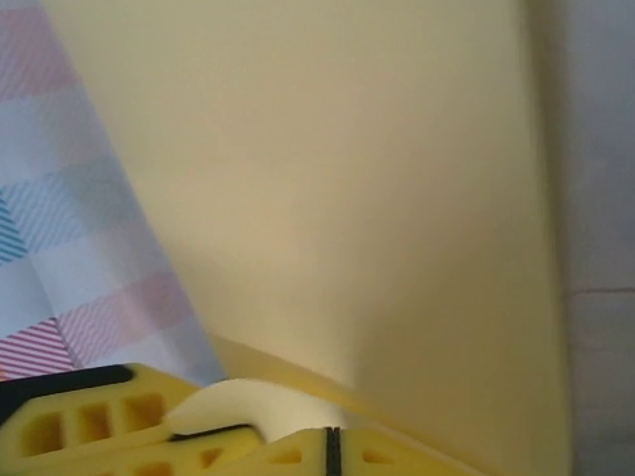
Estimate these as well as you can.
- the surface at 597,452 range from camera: 2.1 inches.
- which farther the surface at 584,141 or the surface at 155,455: The surface at 155,455.
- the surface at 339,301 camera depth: 3.3 inches.
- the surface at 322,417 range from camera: 4.2 inches.
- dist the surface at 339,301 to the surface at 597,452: 1.7 inches.
